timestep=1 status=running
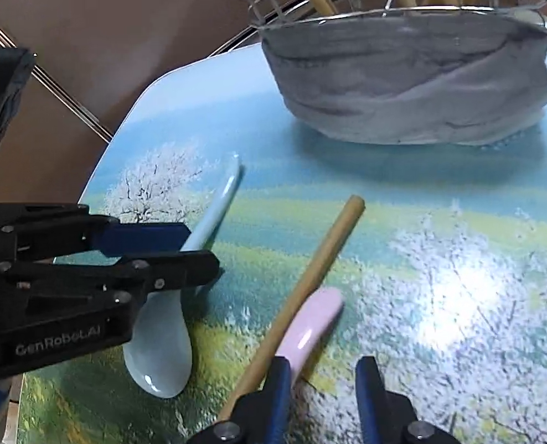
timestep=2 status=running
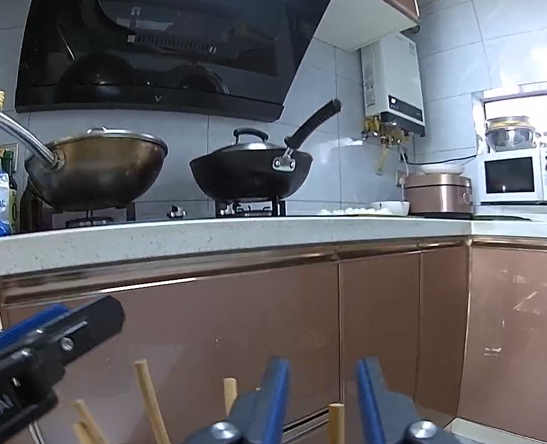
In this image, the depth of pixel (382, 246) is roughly 70 centimetres.
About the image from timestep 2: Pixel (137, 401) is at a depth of 41 centimetres.
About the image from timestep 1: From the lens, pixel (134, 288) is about 13 centimetres away.
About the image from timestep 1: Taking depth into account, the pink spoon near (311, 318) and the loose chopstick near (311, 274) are 2 centimetres apart.
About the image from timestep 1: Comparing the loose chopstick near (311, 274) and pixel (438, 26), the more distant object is the loose chopstick near (311, 274).
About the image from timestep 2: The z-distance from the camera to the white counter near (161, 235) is 44 centimetres.
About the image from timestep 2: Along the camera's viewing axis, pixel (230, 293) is 50 centimetres out.
